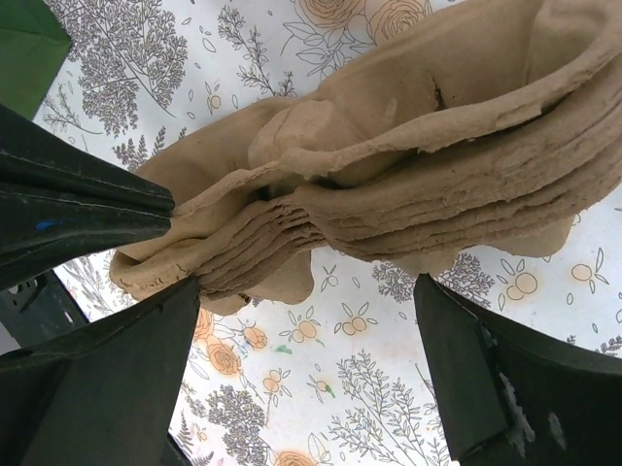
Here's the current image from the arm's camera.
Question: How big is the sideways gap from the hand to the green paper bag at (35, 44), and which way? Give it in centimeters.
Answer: To be in line with the green paper bag, the fingertips should slide 18.1 centimetres left.

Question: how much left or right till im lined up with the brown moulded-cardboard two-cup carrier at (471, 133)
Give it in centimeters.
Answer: I need to move sideways to line up with the brown moulded-cardboard two-cup carrier at (471, 133), and the move is 3.9 centimetres right.

